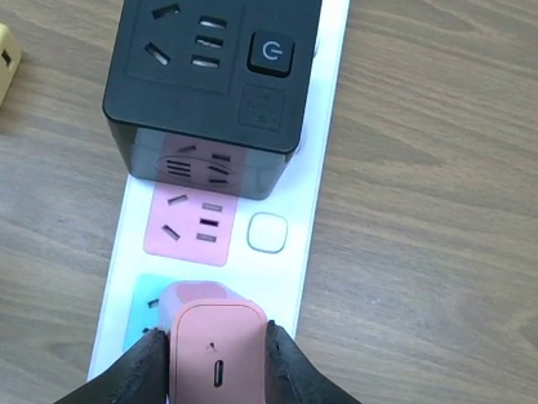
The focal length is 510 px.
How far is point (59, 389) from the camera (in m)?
0.224
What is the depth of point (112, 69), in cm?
14.8
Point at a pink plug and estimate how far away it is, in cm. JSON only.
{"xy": [216, 328], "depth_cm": 13.7}
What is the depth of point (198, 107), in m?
0.149
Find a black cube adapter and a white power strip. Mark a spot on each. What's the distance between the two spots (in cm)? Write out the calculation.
Black cube adapter: pixel (204, 97), depth ~ 14.9 cm
White power strip: pixel (267, 278), depth ~ 20.4 cm
Gap in the image plane ~ 5.8 cm
Depth gap = 20.4 - 14.9 = 5.5 cm
Straight-line distance = sqrt(gap in the image plane**2 + depth gap**2) = sqrt(5.8**2 + 5.5**2) = 8.0 cm
